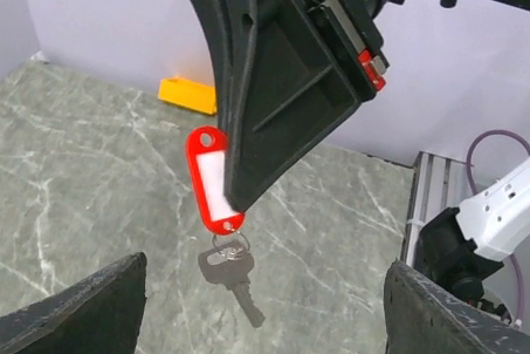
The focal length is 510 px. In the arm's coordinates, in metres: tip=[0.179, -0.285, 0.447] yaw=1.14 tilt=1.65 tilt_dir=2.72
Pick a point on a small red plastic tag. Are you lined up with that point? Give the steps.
Small red plastic tag: at (207, 141)
Going straight down, the gripper lands: below the image
Gap right in the image ≈ -0.027 m
Gap up in the image ≈ 0.089 m
Image right, in the arm's axes = (cos(yaw), sin(yaw)) = (cos(1.14), sin(1.14)) = (0.418, 0.909)
Image up, in the arm's axes = (-sin(yaw), cos(yaw)) = (-0.909, 0.418)
Move = gap right × image right + gap up × image up = -0.027 × (0.418, 0.909) + 0.089 × (-0.909, 0.418) = (-0.092, 0.013) m
Goal = tip + move = (0.179, -0.285) + (-0.092, 0.013) = (0.087, -0.272) m
Distance to move = √((-0.092)² + 0.013²) = 0.093 m
Lined up (within 0.02 m)? 0.093 ≥ 0.02, so no
